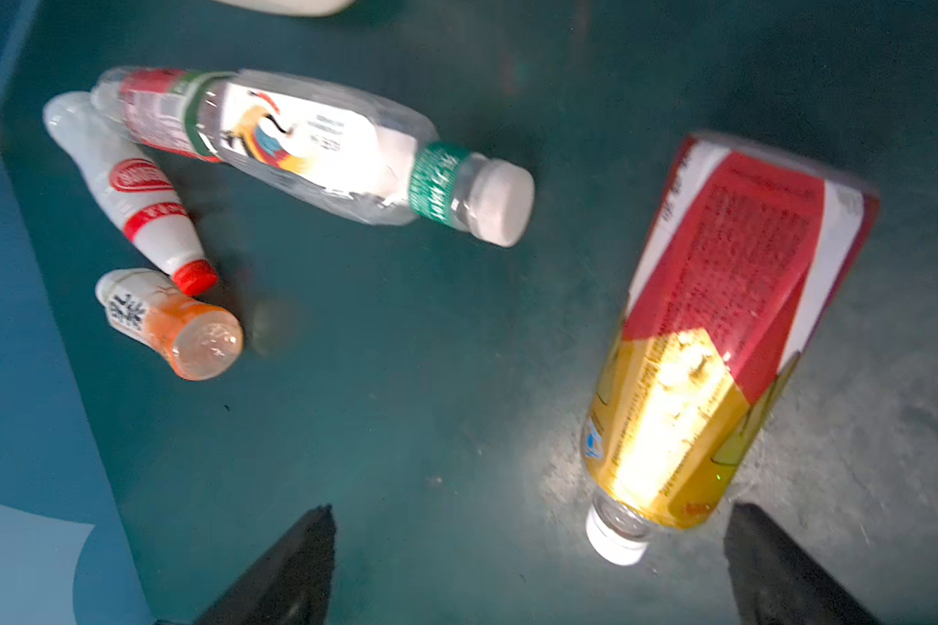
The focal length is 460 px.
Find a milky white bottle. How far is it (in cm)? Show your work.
Pixel: (129, 185)
Endpoints: (61, 95), (207, 290)
Size in pixels = sqrt((207 - 61)**2 + (290 - 95)**2) = 244 px
Physical size ~ 20.6 cm
Depth = focal length * physical size / size in pixels = 460 * 20.6 / 244 = 38.8 cm
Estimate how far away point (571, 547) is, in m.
0.282
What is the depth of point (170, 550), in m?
0.584
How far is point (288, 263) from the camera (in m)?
0.377
